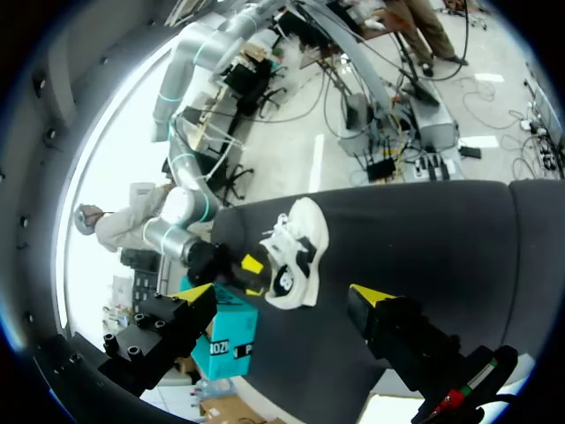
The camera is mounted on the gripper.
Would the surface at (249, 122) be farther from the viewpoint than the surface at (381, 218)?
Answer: yes
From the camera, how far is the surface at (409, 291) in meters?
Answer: The camera sees the surface at (409, 291) at a depth of 0.29 m.
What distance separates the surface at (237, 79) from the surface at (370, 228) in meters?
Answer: A string stretched from the surface at (237, 79) to the surface at (370, 228) would measure 3.26 m.
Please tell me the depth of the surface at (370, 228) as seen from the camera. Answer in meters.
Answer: In camera coordinates, the surface at (370, 228) has a depth of 0.39 m.
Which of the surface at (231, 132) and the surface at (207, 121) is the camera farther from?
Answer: Between the surface at (231, 132) and the surface at (207, 121), the more distant from the lens is the surface at (231, 132).
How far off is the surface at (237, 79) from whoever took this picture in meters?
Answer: The camera sees the surface at (237, 79) at a depth of 2.44 m.
